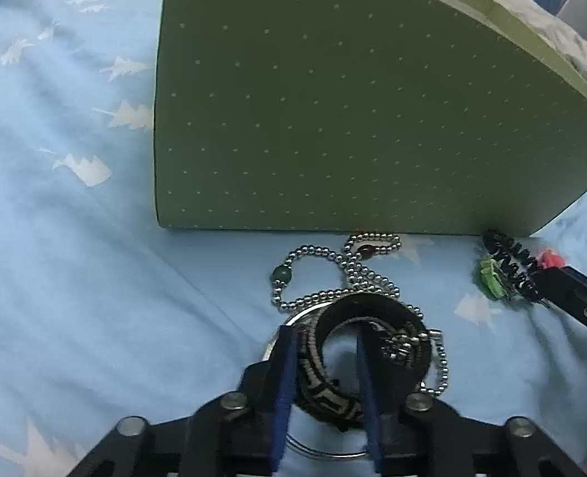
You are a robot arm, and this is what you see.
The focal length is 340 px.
Prompt: checking depth order, the spot at (295, 457) or the spot at (221, 72) nearer the camera?
Response: the spot at (221, 72)

Prompt: Which would the camera see as farther away: the spot at (344, 387) or the spot at (394, 375)?
Response: the spot at (344, 387)

Prompt: Which sits closer to the camera, the spot at (547, 472) or the spot at (452, 367), in this frame?
Response: the spot at (547, 472)

